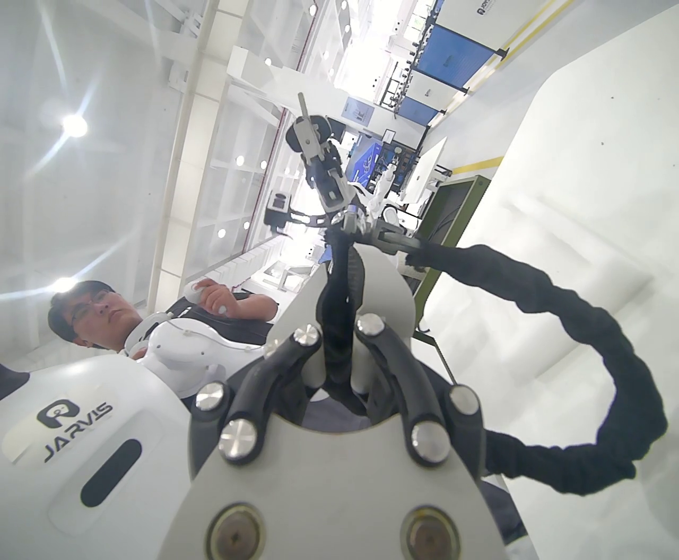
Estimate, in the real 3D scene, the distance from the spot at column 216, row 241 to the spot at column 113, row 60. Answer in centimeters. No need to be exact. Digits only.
349
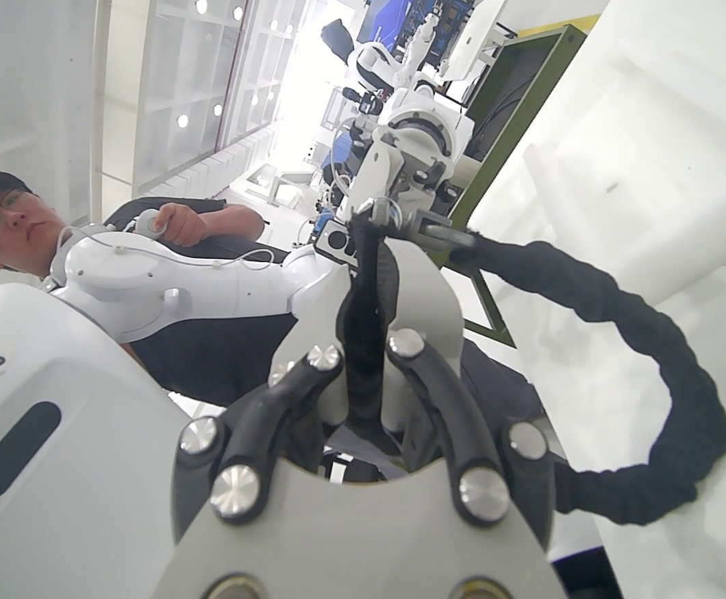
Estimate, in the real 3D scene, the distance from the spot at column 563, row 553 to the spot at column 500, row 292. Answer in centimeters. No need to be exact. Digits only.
62
